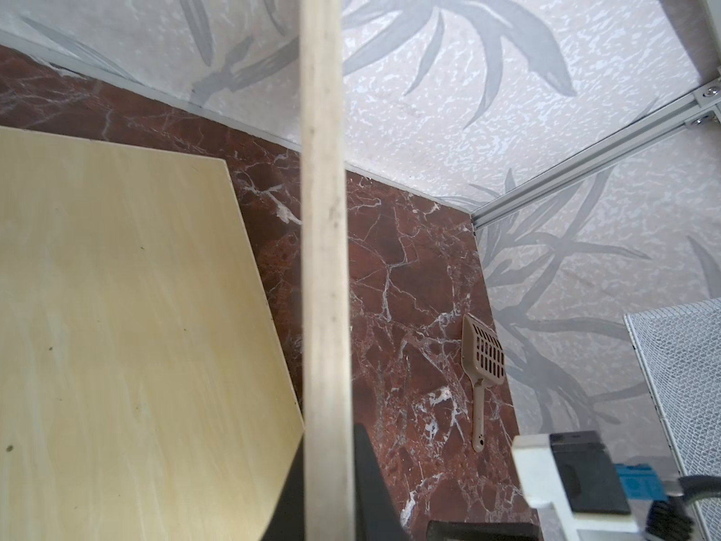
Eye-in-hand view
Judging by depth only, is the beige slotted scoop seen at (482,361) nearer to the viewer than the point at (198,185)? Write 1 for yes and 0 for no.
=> 0
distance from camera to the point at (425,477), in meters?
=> It's roughly 0.41m from the lens.
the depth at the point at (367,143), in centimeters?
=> Approximately 49cm.
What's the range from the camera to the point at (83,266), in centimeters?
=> 24cm.
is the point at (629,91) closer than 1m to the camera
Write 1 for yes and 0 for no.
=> 1
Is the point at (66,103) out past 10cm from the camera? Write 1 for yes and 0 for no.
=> 1
